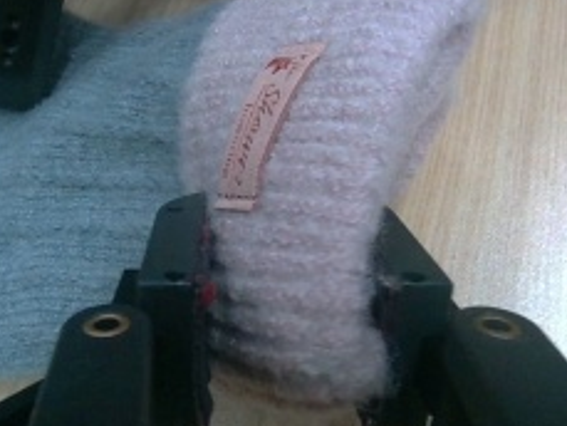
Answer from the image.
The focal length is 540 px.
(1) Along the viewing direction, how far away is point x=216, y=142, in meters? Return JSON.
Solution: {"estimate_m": 0.106}
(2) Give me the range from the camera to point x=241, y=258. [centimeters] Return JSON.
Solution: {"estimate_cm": 9.3}
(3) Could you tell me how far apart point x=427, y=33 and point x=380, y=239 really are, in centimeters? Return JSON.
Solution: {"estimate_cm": 4.2}
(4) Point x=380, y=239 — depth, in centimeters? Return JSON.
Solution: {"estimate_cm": 9.0}
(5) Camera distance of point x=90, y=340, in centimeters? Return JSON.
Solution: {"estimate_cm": 6.5}
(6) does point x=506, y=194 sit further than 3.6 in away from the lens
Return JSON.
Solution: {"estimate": true}
